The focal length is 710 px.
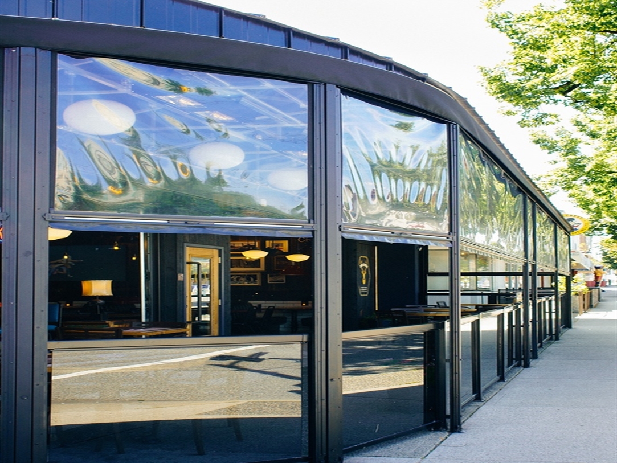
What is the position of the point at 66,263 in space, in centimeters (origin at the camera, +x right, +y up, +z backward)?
(-500, -66, -1477)

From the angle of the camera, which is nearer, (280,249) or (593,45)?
(593,45)

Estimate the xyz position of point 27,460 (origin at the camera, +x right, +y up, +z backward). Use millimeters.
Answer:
(-1740, -1416, -4418)

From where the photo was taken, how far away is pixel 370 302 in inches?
867

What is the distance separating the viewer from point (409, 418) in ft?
21.6

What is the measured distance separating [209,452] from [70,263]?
35.5 feet

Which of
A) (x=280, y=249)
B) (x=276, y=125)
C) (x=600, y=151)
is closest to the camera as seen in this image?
(x=276, y=125)

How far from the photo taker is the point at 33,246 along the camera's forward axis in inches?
175

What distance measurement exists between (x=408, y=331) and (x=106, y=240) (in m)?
10.2

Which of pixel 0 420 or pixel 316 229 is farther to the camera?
pixel 316 229

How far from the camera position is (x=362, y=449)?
592cm

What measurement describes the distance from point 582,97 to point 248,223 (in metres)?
15.6

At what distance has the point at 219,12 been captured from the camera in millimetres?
6602

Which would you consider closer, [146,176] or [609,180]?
[146,176]

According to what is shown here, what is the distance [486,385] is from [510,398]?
1.50 feet

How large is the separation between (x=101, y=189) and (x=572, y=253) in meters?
40.6

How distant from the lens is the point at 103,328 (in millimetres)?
9164

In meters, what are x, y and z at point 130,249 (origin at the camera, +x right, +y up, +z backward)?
(-3.79, -0.39, -15.20)

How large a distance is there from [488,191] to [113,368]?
19.0ft

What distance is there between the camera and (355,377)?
5.72 m

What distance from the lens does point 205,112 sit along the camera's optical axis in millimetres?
5016

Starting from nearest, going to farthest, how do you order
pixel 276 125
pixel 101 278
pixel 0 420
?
pixel 0 420, pixel 276 125, pixel 101 278

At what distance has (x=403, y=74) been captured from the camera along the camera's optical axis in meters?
6.87
